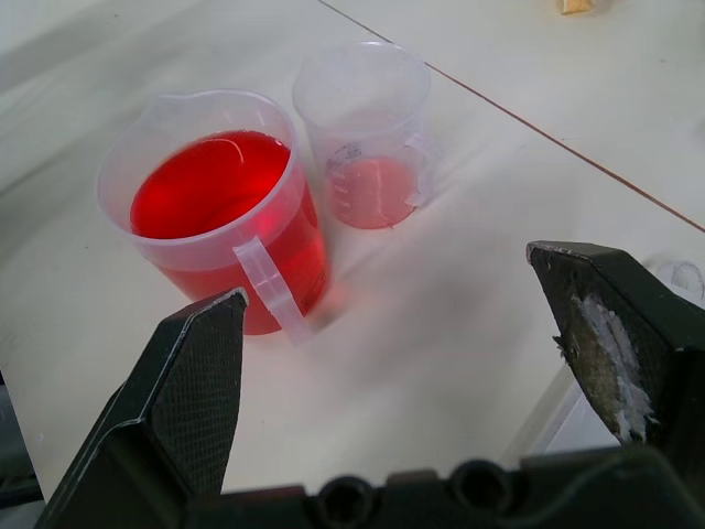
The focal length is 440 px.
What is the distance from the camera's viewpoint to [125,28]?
41.5 cm

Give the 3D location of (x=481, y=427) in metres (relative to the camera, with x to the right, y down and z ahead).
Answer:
(0.063, 0.076, 0.205)

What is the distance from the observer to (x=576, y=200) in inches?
10.46

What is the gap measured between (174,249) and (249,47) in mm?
285

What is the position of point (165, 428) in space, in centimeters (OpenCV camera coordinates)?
(-2.6, 2.3, 6.2)

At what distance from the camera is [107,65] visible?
386 millimetres

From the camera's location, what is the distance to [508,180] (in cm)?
27.8

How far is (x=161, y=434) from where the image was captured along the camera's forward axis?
6.1cm

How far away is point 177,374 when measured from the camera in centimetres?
6.8

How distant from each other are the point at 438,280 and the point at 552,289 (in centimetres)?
15.4

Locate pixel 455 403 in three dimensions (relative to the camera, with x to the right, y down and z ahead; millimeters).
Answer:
(52, 67, 211)

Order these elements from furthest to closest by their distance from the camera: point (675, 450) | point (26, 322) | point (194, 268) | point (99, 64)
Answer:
point (99, 64), point (26, 322), point (194, 268), point (675, 450)

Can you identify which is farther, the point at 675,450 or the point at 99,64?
the point at 99,64

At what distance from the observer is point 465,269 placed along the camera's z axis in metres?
0.25

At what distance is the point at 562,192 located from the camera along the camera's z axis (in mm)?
270

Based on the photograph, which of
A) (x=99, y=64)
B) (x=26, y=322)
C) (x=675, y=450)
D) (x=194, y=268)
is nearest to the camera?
(x=675, y=450)

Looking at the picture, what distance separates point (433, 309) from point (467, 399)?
50 millimetres

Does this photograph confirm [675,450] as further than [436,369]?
No

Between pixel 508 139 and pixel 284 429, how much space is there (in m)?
0.23

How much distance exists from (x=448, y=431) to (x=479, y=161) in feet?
0.56

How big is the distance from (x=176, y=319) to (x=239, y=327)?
0.073 feet

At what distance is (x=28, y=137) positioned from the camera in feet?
1.13

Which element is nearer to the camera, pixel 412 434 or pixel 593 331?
pixel 593 331
